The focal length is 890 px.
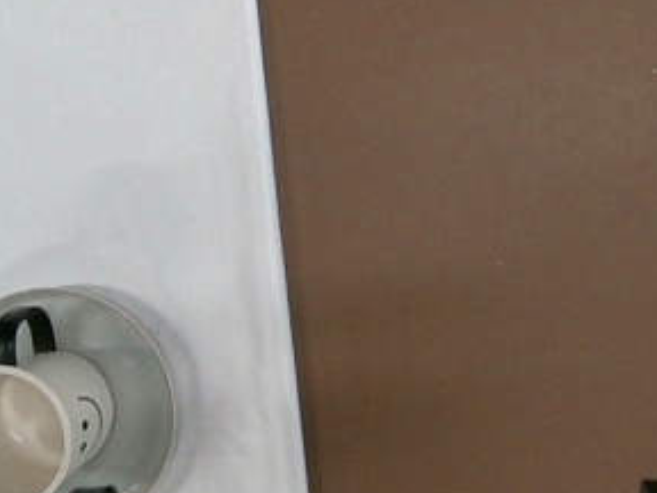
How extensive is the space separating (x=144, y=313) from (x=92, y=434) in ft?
0.30

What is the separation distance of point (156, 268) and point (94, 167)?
0.09 metres

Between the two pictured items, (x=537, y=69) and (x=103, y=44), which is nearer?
(x=537, y=69)

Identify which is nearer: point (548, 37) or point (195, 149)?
point (548, 37)

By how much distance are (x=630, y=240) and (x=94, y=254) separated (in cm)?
39.4

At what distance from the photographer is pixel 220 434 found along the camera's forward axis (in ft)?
2.22

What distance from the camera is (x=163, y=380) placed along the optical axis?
0.67m

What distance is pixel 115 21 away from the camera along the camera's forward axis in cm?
66.6

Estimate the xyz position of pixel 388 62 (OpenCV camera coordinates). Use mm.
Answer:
(44, -134, 637)

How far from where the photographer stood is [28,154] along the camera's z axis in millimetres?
684

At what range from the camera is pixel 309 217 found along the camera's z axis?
0.65 metres

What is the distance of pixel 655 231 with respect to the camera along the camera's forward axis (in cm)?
61.5

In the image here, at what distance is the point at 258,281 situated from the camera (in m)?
0.66

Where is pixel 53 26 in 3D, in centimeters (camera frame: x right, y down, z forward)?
(-20.3, -16.5, 67.4)

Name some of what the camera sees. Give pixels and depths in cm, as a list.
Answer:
- white mug [10, 437]: 66.2 cm
- gray plate [142, 405]: 67.4 cm

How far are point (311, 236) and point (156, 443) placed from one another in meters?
0.19

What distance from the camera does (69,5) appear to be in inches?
26.41
